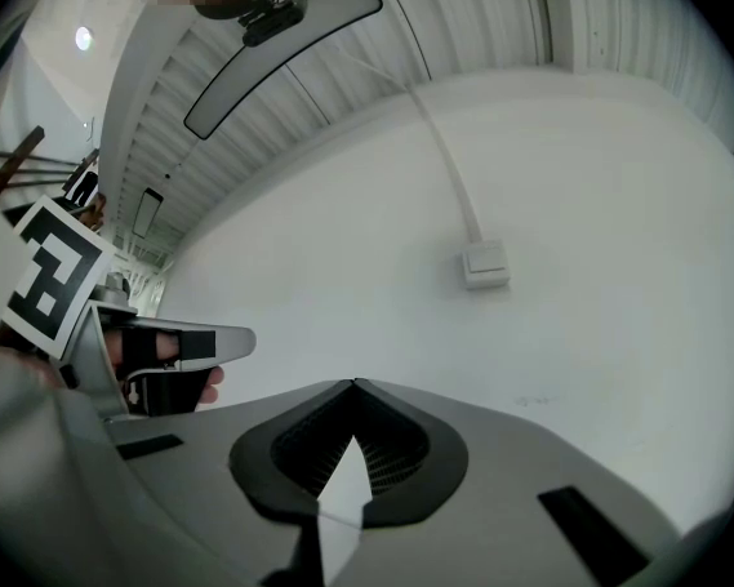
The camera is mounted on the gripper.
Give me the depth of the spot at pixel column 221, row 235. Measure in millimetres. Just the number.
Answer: 1149
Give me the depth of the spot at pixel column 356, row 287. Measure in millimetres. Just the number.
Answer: 496
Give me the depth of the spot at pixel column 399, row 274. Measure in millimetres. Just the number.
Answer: 457
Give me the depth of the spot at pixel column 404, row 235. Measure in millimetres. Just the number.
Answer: 483
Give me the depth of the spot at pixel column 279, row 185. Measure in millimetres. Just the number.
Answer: 961
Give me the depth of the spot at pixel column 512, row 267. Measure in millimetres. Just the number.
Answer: 349
